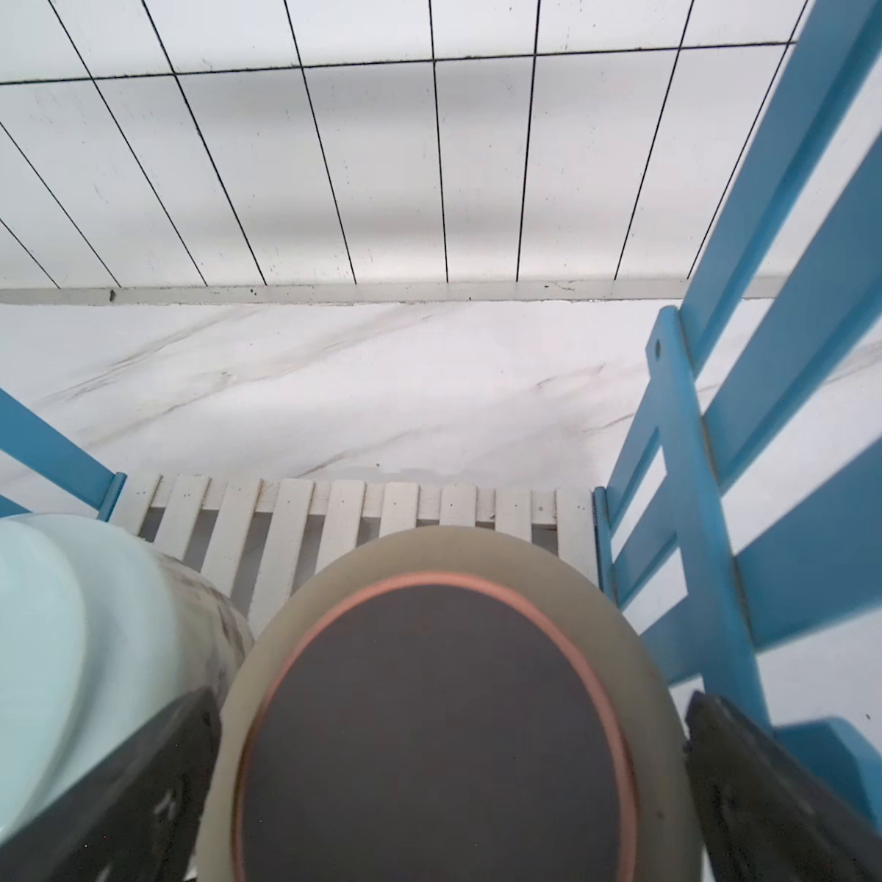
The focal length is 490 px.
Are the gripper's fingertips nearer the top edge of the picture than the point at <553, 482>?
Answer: No.
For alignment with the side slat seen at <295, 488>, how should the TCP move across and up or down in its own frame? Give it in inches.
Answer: In the end effector's frame, pointing the fingers straight at the side slat seen at <295, 488> calls for a shift of 3.6in left and 2.5in down.
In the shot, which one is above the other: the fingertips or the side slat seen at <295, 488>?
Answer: The side slat seen at <295, 488> appears above the fingertips in the shot.
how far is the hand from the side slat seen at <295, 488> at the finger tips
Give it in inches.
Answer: The Euclidean distance from the gripper fingertips to the side slat seen at <295, 488> is 8.4in.
